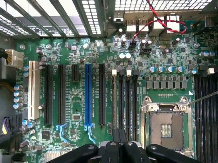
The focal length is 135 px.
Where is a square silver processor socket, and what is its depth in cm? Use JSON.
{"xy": [167, 129], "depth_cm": 20.1}
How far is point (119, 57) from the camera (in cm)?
20.4
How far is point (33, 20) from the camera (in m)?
0.157
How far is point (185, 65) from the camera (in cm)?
20.5
